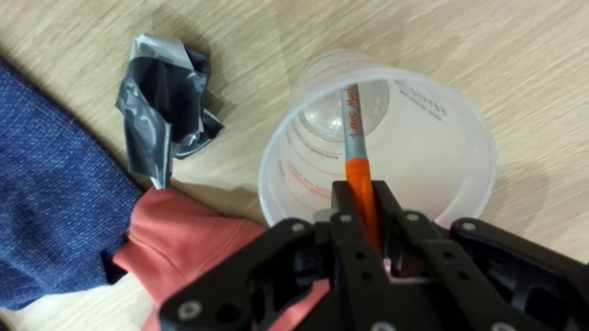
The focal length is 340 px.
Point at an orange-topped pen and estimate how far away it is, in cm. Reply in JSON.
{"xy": [358, 170], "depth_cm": 16.2}
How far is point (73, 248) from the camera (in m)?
0.252
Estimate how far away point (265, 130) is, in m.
0.240
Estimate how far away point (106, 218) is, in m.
0.248
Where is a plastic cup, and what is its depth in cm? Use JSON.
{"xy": [428, 149], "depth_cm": 18.1}
